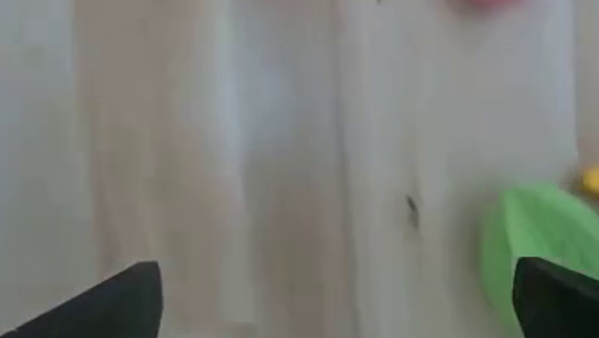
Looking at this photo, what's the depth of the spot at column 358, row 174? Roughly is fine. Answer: 0.18 meters
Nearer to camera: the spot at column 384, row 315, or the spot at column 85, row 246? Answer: the spot at column 85, row 246
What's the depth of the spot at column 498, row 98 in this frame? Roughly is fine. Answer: 0.20 meters
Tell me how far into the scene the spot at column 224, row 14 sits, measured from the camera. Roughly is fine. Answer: 0.16 meters
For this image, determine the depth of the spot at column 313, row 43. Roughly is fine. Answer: 0.17 meters
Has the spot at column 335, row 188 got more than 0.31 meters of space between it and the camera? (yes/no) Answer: no
